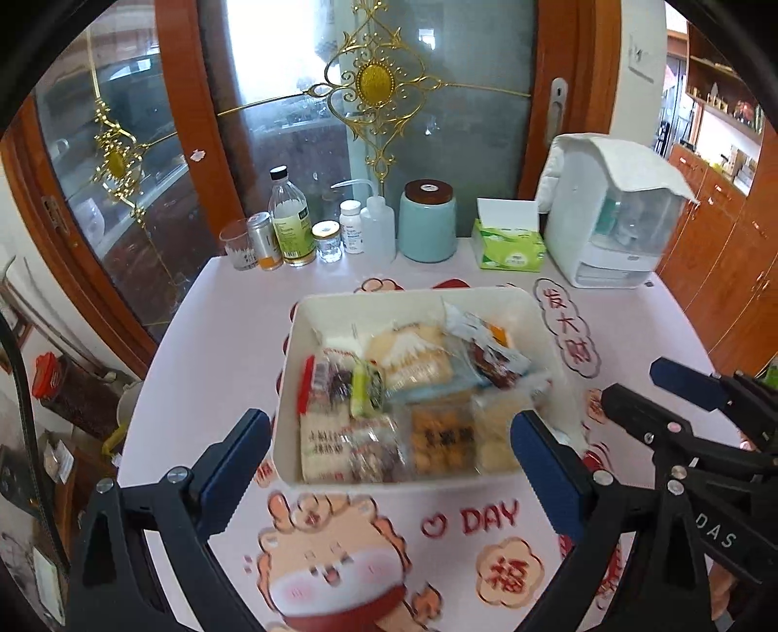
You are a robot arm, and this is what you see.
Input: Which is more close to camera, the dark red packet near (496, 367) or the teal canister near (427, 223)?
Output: The dark red packet.
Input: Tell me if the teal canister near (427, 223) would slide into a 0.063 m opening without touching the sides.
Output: no
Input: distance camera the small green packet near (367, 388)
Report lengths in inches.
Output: Roughly 12.4 in.
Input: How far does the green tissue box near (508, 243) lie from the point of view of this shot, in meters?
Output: The depth is 0.493 m.
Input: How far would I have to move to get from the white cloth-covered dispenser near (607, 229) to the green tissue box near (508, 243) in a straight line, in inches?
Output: Best guess: 7.6 in.
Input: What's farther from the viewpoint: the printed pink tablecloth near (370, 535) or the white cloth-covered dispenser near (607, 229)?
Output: The more distant is the white cloth-covered dispenser.
